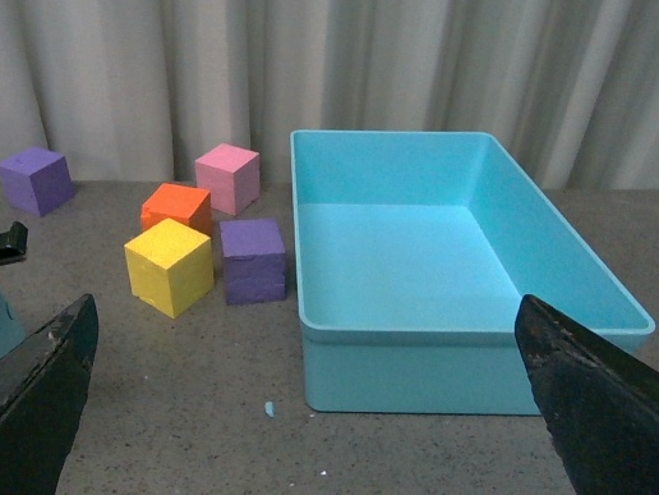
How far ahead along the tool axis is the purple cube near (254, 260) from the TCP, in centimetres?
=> Roughly 30.6 cm.
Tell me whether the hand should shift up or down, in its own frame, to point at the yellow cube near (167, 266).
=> Down.
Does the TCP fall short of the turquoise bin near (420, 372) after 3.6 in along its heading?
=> Yes.
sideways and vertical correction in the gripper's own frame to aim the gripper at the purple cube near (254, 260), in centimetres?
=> Left: 0.9 cm / down: 22.2 cm.
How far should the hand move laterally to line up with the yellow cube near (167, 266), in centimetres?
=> Left: 8.7 cm.
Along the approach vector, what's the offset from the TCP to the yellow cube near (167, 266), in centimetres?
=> Roughly 28.7 cm.
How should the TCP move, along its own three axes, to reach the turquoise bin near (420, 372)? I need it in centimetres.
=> Right: 10.9 cm / down: 22.1 cm / forward: 17.3 cm.
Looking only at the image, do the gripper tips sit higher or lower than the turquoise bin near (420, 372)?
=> Higher.
